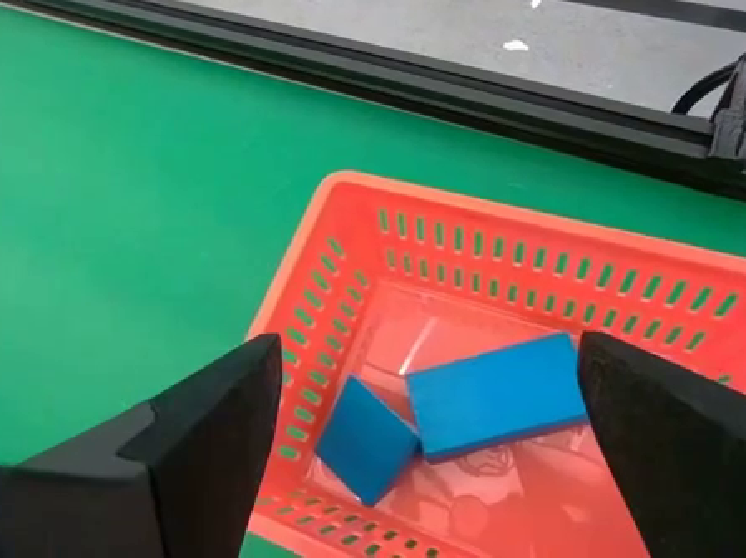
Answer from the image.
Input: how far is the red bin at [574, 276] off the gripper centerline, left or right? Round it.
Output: 2 inches right.
